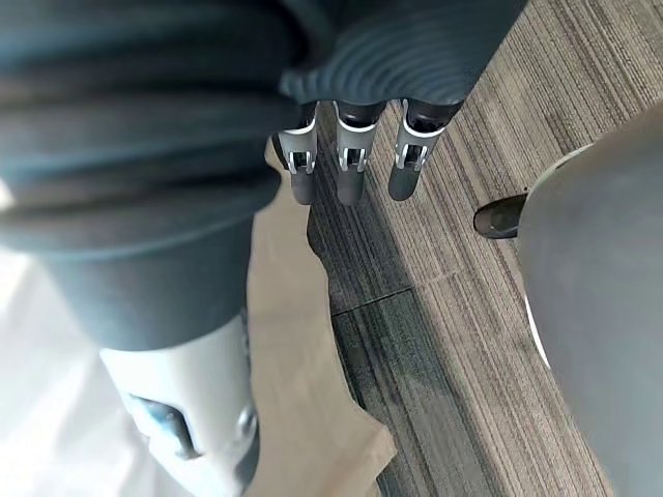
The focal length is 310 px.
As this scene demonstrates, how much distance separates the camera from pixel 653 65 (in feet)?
1.469

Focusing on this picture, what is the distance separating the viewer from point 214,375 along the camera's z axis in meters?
0.068

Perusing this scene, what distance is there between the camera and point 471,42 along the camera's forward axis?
66 mm

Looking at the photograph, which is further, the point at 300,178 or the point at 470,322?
the point at 470,322

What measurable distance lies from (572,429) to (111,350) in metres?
0.668

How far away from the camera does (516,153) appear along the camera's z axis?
51.8 centimetres

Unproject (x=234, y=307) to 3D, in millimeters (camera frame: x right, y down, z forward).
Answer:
(-19, 10, 68)

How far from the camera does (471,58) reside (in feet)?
0.232

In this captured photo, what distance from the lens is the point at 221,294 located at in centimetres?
6.3

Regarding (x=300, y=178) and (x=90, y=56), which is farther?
(x=300, y=178)

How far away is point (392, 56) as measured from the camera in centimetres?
6.5

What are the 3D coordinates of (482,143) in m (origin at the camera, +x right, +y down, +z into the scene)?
(0.274, -0.202, 0.539)

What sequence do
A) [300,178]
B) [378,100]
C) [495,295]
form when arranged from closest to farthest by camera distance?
[378,100] < [300,178] < [495,295]

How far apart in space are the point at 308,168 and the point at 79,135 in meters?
0.110

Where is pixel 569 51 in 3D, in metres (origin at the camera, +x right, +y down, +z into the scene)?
(0.389, -0.332, 0.487)

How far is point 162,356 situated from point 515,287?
583 mm

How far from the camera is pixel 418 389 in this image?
1.930 ft

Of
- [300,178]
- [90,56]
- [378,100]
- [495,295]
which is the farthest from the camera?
[495,295]

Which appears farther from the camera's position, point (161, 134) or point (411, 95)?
point (411, 95)

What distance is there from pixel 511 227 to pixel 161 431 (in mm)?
538

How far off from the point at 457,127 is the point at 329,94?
0.574 meters

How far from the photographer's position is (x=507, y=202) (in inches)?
19.75

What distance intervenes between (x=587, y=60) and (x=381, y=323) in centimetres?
54.4
